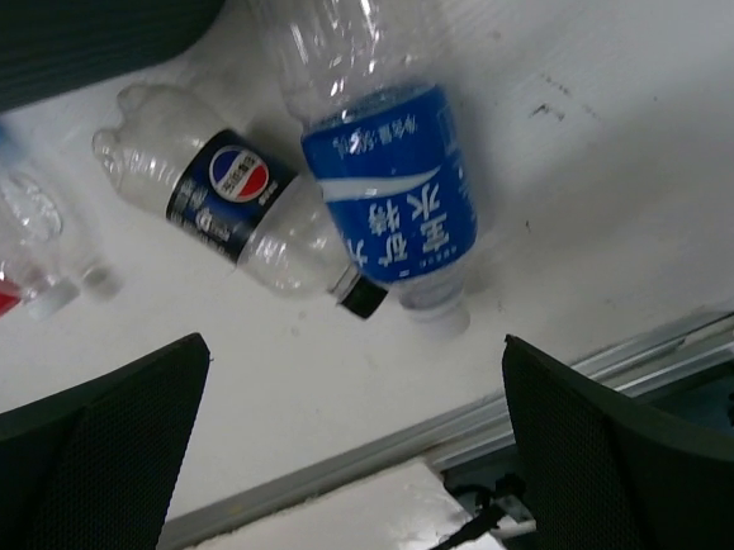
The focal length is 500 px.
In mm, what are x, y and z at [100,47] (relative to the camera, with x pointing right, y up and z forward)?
(-103, 88, 194)

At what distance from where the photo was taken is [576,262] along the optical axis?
0.249 metres

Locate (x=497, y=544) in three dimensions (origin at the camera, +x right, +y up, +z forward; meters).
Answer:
(0.099, -0.204, 0.364)

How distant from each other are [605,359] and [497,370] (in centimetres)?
6.0

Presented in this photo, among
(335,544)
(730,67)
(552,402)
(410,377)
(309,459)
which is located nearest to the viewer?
(552,402)

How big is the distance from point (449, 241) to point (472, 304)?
82 millimetres

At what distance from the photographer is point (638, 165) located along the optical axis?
221mm

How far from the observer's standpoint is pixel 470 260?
265 mm

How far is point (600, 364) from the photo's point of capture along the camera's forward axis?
0.272 meters

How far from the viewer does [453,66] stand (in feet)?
0.734

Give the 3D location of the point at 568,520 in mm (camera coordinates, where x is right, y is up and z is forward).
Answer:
(41, -49, 97)

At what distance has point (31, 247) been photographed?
1.163ft

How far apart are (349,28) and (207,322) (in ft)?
0.693

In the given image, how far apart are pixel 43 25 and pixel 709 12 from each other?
0.775ft

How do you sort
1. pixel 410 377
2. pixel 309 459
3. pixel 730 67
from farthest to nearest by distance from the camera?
pixel 309 459 → pixel 410 377 → pixel 730 67

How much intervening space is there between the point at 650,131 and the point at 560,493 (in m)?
0.176

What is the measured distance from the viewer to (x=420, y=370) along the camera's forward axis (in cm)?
31.0

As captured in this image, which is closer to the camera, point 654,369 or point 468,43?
point 468,43

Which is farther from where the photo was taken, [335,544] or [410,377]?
[335,544]

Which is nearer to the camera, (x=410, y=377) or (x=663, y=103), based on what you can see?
(x=663, y=103)

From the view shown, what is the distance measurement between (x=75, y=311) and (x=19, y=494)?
0.348 metres

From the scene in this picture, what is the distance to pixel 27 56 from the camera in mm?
163

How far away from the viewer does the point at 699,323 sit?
0.809ft
